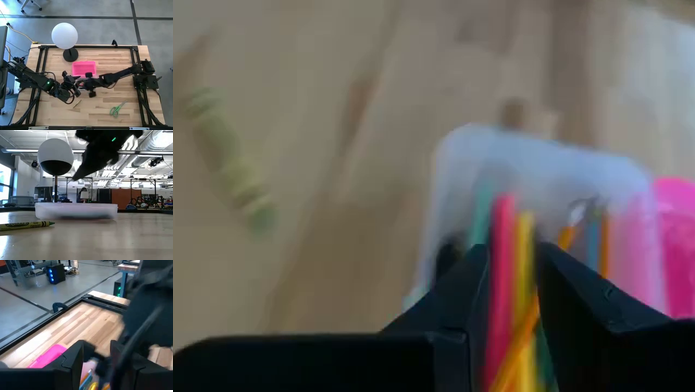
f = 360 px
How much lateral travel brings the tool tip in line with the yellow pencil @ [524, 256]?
Right: 1.7 centimetres
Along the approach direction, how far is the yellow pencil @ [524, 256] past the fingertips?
8.3 centimetres
